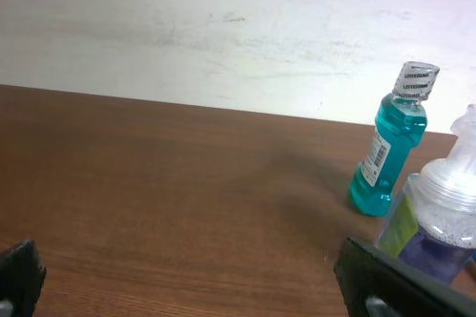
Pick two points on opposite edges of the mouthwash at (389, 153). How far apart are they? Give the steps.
Physical size ~ 18.0 cm
Endpoints: (366, 215), (423, 62)
Apparent size = sqrt((423 - 366)**2 + (215 - 62)**2) = 163 px
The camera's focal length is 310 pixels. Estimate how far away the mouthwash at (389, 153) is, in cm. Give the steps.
Distance from the camera = focal length * physical size / apparent size = 310 * 18.0 / 163 = 34.2 cm
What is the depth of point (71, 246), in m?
0.311
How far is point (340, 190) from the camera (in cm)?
41.3
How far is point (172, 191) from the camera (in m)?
0.394
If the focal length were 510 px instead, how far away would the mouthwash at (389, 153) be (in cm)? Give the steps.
Distance from the camera = focal length * physical size / apparent size = 510 * 18.0 / 163 = 56.3 cm
